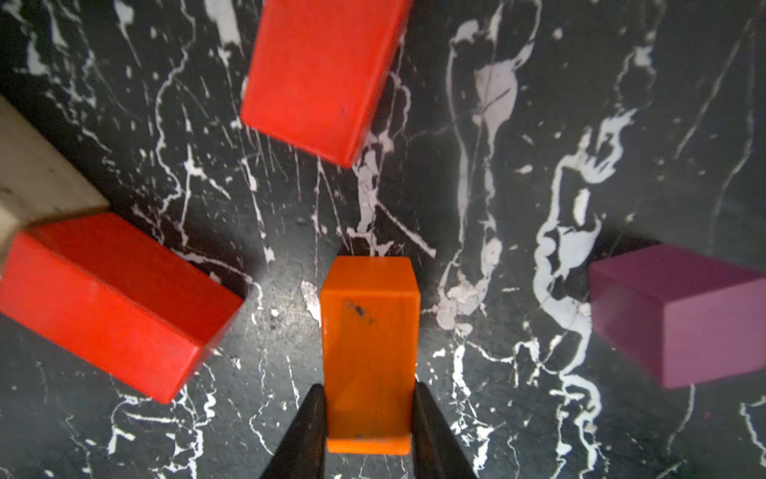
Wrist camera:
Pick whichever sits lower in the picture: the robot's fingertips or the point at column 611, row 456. The point at column 611, row 456
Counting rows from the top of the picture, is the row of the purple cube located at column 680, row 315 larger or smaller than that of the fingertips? Smaller
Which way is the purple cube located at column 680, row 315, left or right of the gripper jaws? Right
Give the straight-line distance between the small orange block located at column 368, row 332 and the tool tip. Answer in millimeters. About 30 millimeters
